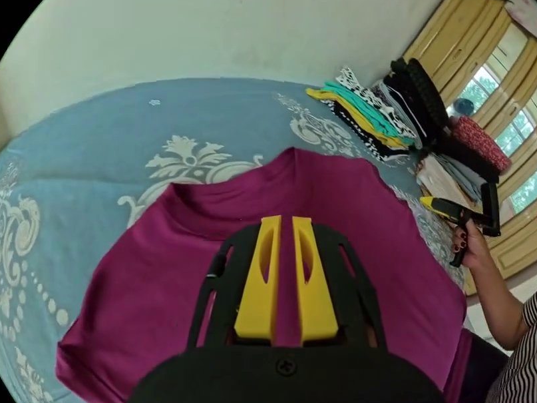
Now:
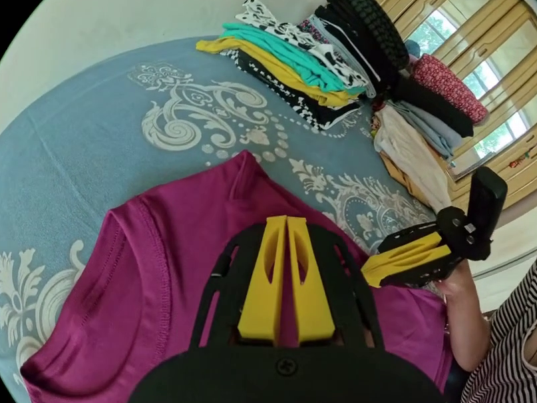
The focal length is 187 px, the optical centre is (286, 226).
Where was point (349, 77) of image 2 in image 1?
[402, 129]
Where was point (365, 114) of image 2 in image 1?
[413, 161]
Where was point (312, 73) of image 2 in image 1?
[379, 124]
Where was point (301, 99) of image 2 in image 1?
[371, 139]
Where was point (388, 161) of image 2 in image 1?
[425, 190]
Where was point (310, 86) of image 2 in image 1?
[377, 131]
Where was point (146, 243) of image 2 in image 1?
[303, 167]
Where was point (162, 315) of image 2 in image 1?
[303, 198]
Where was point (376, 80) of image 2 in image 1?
[423, 135]
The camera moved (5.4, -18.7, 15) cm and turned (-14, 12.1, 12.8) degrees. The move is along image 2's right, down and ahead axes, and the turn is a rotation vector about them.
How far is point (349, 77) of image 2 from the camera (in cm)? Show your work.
In image 1: (402, 129)
Lens distortion: too large to triangulate
Depth by eye ≈ 26.8 cm
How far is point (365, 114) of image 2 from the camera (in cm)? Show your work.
In image 1: (413, 161)
Lens distortion: too large to triangulate
Depth by eye ≈ 53.8 cm
